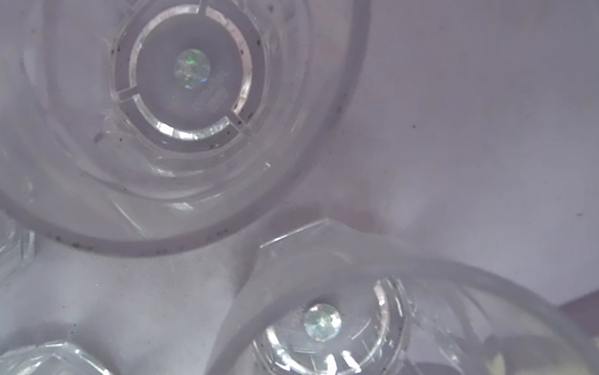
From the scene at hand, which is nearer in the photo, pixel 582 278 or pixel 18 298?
pixel 18 298

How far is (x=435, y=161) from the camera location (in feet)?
0.566

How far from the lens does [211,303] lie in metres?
0.170

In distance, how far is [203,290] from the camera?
0.554 feet

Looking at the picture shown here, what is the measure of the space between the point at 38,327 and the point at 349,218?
5.13 inches

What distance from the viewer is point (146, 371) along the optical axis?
170 mm

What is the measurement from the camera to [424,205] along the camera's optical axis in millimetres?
174

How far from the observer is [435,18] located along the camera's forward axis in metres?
0.167

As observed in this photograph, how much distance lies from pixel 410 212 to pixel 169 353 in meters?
0.106

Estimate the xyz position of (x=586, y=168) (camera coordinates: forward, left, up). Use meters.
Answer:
(0.179, -0.097, 0.007)

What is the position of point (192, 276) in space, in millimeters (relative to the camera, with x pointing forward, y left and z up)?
(168, 43, -32)

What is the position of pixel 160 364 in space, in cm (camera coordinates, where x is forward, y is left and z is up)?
(17.0, 5.7, -6.6)

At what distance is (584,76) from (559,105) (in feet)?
0.040

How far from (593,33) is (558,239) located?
0.222 feet

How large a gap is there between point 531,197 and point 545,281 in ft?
0.097

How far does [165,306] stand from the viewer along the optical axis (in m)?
0.168

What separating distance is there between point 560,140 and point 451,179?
0.038 m

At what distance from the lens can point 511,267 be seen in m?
0.180

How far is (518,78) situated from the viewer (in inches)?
6.79
